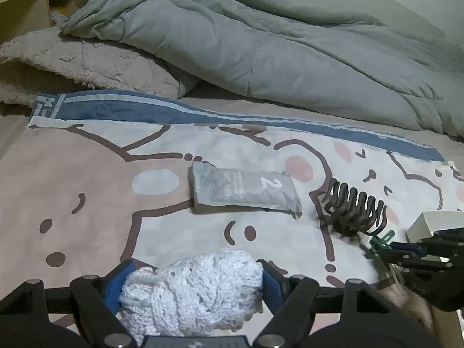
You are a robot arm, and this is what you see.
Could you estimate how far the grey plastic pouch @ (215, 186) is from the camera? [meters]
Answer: 0.332 meters, roughly.
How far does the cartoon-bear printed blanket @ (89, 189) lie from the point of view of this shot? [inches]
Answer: Looks like 13.1 inches.
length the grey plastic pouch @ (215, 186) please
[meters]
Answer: That's around 0.139 meters.
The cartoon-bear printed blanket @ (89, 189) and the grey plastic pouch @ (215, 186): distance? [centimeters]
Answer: They're about 16.9 centimeters apart.
